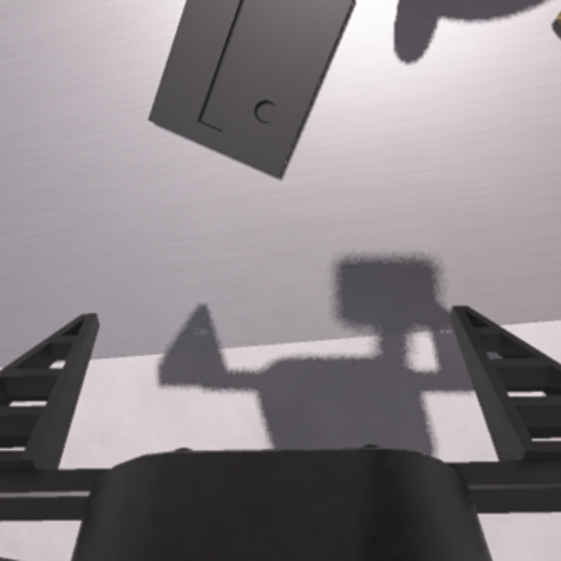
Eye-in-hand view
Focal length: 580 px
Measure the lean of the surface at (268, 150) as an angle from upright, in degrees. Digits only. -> 90
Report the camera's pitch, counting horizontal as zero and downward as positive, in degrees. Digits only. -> 66
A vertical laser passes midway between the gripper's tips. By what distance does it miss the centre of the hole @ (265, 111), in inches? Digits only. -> 2
